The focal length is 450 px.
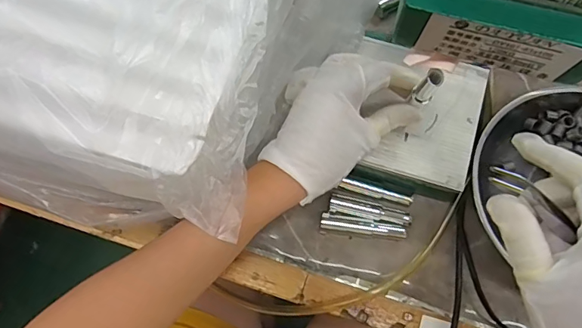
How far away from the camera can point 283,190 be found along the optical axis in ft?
1.123

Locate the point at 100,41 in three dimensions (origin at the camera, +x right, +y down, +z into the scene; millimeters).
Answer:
(-117, -75, 275)

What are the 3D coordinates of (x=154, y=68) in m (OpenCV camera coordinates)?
(-0.081, -0.057, 0.268)

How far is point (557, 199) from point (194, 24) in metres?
0.242

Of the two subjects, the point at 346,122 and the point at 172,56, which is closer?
the point at 172,56

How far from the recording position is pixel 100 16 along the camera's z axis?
279 mm

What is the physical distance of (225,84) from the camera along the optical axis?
0.926 feet

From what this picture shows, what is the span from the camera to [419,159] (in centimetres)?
39.7

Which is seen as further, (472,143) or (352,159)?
(472,143)

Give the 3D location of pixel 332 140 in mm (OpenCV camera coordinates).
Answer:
(31, -17, 336)

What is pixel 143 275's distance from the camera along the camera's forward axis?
338mm

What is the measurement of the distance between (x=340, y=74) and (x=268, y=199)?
0.113 m

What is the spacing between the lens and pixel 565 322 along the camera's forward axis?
23.4 centimetres

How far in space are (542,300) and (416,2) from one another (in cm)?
17.3

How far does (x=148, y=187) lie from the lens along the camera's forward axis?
0.263m

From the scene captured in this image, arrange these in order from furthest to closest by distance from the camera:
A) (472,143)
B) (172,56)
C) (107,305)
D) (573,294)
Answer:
(472,143) > (107,305) > (172,56) > (573,294)

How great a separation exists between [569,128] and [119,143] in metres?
0.399

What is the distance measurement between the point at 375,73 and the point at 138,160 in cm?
18.8

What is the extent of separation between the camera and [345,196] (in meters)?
0.425

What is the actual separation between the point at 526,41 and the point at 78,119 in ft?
0.781

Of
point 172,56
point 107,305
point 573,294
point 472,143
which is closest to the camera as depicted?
point 573,294

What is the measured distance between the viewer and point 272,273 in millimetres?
398
